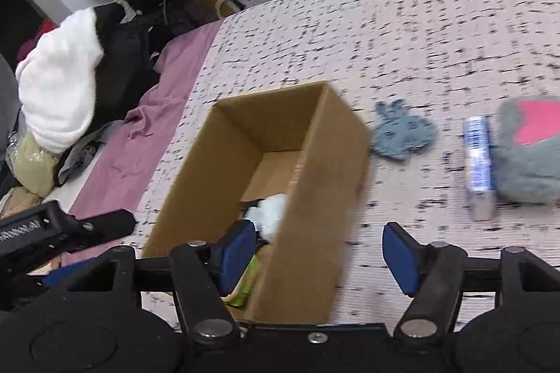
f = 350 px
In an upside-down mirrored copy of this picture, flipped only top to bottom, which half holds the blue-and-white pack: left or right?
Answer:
Right
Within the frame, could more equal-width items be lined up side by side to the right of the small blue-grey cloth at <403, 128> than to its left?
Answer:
No
